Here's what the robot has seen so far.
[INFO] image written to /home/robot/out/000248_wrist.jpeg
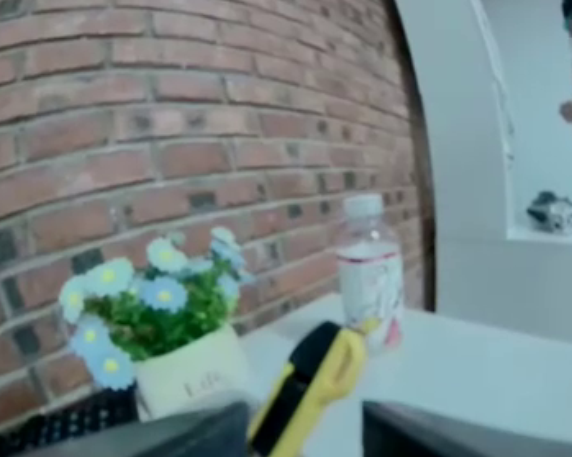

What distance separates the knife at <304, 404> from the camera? Approximately 9.6 centimetres.
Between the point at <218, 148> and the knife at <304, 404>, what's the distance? Approximately 38.1 centimetres.
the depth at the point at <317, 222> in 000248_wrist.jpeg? Approximately 51.7 centimetres.
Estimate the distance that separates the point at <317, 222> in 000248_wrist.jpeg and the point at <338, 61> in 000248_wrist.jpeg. Approximately 42.7 centimetres.
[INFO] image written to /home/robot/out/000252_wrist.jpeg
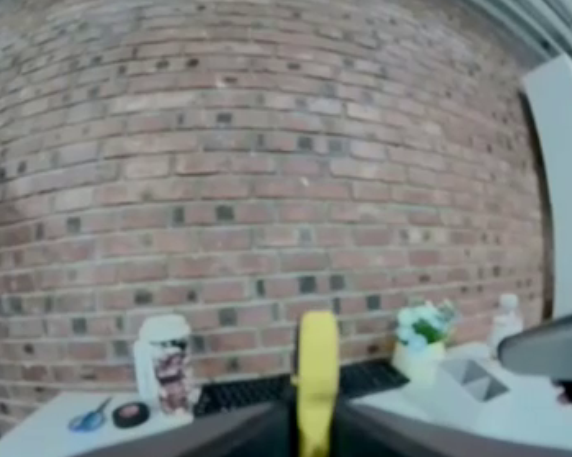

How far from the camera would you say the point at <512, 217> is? Approximately 76.0 centimetres.
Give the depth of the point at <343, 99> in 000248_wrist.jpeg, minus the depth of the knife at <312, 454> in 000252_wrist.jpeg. 51.5 centimetres.
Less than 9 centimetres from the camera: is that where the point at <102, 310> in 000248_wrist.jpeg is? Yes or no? No.
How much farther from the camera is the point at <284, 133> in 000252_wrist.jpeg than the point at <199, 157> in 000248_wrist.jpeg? 24.6 centimetres.
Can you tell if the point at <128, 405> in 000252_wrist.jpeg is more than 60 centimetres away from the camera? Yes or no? No.
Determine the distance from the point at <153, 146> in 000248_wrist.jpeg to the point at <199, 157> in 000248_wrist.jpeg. Approximately 6.8 centimetres.
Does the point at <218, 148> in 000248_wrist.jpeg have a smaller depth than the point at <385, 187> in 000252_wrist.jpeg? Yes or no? Yes.
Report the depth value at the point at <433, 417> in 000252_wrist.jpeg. Approximately 29.6 centimetres.
